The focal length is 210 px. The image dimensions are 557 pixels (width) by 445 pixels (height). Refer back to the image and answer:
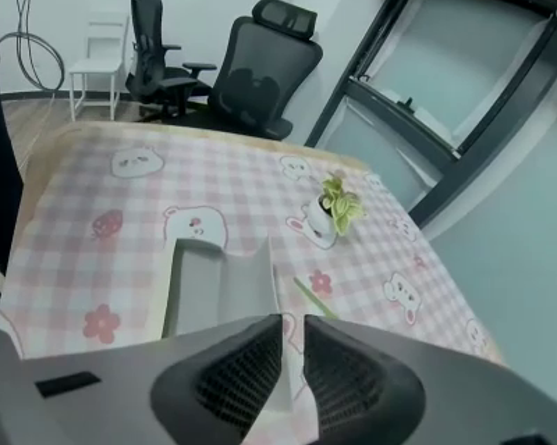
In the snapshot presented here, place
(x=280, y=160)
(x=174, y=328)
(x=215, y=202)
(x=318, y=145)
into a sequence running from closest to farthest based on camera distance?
(x=174, y=328)
(x=215, y=202)
(x=280, y=160)
(x=318, y=145)

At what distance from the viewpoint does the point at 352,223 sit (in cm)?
38.1

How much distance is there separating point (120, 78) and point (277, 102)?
1.56m

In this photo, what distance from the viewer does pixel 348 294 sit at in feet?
0.89

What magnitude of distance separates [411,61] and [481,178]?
70.4 cm

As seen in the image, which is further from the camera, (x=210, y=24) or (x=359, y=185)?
(x=210, y=24)

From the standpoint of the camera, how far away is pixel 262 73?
3.238 ft

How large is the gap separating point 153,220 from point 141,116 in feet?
6.37

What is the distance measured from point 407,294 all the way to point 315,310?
186 millimetres

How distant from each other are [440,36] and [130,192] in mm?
1327

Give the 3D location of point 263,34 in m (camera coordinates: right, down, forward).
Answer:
(-0.098, -0.993, 0.874)

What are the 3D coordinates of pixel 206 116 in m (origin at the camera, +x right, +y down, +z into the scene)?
(-0.436, -0.628, 1.142)

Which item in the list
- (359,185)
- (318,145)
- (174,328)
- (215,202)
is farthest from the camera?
(318,145)

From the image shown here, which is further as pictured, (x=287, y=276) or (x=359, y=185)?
(x=359, y=185)

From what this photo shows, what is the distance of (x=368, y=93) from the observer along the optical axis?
0.99 m

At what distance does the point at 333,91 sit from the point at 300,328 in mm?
1386

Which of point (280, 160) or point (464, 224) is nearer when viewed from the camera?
point (280, 160)

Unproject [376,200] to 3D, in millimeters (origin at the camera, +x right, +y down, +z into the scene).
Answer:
(243, -52, 483)

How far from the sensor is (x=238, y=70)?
3.311 feet

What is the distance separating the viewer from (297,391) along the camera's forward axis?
173mm

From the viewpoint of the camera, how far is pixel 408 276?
33.9cm

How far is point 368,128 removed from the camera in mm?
1079

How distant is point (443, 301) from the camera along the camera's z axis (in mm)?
328
